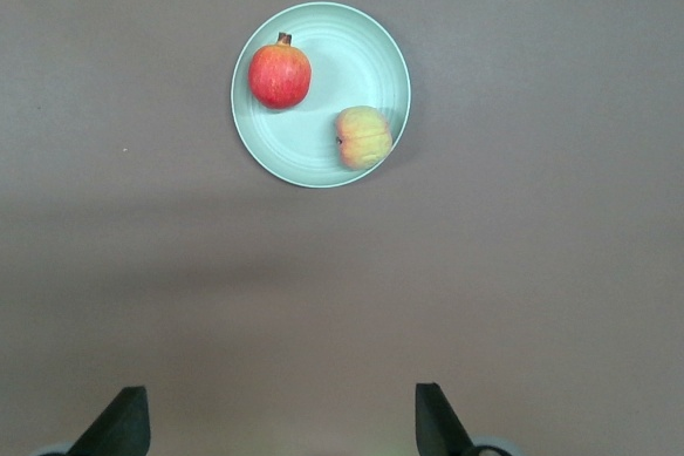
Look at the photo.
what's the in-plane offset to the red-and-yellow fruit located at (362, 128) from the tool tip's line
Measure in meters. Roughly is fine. right by 0.07; up by 0.13
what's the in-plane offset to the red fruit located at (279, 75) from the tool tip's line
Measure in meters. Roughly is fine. left by 0.02; up by 0.18
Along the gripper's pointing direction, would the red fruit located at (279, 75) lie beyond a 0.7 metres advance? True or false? False
